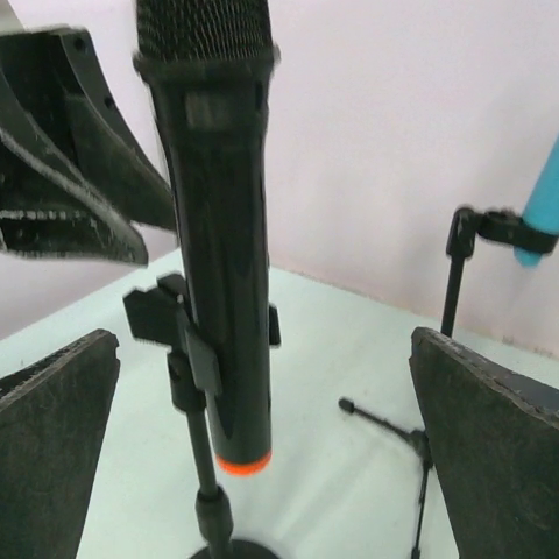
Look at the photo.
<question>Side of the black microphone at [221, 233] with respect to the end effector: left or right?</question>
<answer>left</answer>
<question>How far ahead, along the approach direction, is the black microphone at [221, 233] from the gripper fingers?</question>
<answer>~5.4 centimeters</answer>
